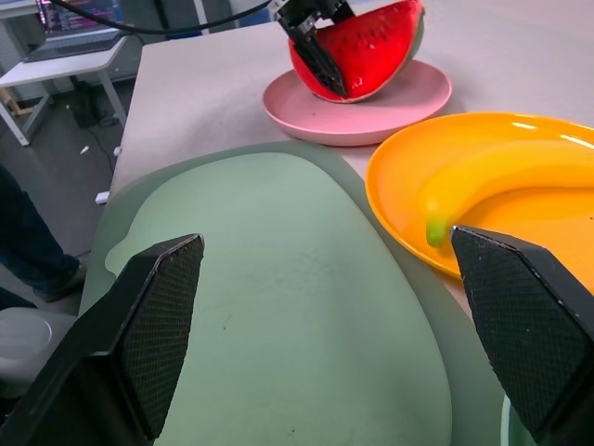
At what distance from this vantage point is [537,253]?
0.245 ft

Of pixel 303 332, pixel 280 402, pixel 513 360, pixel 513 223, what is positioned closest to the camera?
pixel 513 360

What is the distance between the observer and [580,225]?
9.15 inches

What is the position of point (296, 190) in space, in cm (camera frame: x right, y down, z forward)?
(0.2, -2.5, 29.4)

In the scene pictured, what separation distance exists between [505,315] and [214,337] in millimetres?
163

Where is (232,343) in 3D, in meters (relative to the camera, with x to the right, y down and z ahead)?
(-0.034, 0.067, 0.202)

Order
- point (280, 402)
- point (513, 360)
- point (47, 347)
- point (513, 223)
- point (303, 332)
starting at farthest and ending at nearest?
point (47, 347) > point (513, 223) > point (303, 332) > point (280, 402) > point (513, 360)

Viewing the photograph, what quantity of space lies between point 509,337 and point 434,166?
0.793ft

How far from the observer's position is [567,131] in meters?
0.289

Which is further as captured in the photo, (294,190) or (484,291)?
(294,190)

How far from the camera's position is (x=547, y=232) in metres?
0.231

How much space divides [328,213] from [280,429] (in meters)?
0.148

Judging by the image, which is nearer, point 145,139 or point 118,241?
point 118,241

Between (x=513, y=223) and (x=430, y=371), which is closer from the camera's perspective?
(x=430, y=371)

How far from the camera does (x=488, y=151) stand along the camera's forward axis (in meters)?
0.262

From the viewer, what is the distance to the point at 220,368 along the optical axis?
0.192 meters

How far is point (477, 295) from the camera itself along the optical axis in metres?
0.089

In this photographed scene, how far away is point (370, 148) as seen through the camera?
332 mm

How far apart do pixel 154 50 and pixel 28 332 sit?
1.772 ft

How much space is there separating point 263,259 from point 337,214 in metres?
0.064

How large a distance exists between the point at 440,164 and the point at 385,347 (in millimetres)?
171

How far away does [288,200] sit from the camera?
0.287m

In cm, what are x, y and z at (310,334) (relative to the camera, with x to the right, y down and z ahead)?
(0.9, 6.1, 20.0)
